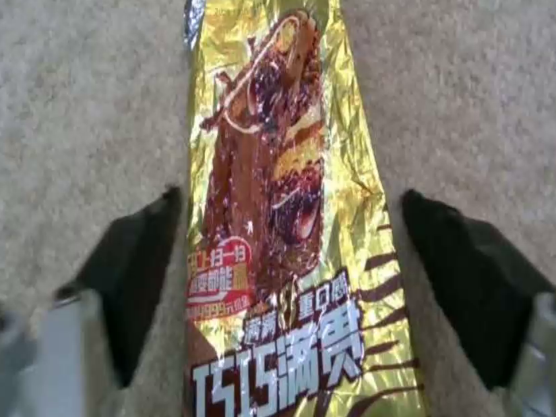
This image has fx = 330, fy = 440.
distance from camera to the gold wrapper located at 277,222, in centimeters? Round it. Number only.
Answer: 11
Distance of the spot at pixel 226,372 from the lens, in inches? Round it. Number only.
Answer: 4
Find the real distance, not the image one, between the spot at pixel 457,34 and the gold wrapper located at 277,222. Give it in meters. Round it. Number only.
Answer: 0.10
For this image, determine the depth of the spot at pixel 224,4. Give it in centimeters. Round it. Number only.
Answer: 14
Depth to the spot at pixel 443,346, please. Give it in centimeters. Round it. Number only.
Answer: 11
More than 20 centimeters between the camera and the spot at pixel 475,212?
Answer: no
